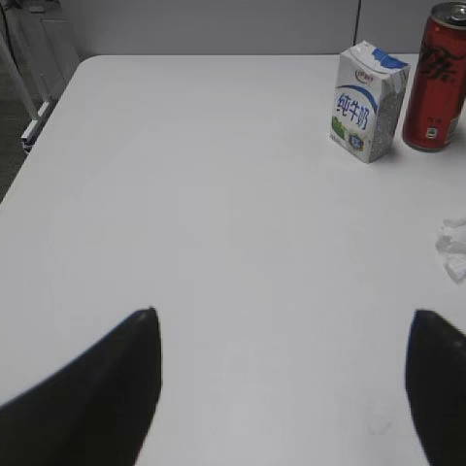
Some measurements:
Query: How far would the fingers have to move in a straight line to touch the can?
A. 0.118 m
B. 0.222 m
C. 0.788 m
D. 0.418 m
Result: D. 0.418 m
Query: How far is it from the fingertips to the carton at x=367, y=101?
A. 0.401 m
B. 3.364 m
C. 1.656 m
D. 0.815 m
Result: A. 0.401 m
